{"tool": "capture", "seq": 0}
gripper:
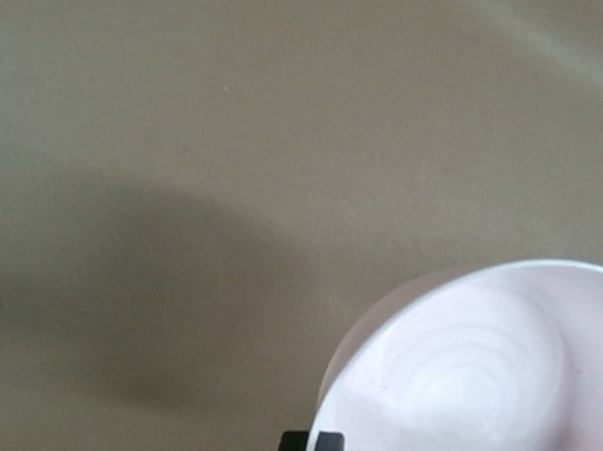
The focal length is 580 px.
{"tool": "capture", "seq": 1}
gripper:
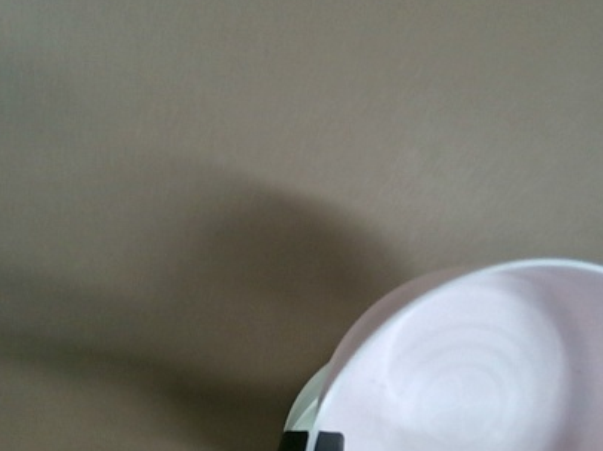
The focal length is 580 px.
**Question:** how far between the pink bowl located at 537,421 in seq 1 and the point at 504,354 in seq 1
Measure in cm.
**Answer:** ~3.0 centimeters

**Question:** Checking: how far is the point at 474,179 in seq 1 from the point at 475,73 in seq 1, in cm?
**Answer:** ~4.6 centimeters

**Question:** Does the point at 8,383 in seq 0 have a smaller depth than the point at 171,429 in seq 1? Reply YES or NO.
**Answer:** NO

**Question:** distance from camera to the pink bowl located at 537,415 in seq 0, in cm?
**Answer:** ~18.3 centimeters

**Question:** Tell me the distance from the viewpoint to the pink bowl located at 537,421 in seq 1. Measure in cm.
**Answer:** ~19.6 centimeters

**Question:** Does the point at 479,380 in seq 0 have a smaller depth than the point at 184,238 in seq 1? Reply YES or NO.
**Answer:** YES

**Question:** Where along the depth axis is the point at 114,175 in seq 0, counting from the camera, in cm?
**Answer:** ~31.5 centimeters

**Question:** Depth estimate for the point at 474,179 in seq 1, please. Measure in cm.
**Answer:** ~25.4 centimeters

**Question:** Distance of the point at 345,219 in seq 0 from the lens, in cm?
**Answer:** ~33.8 centimeters

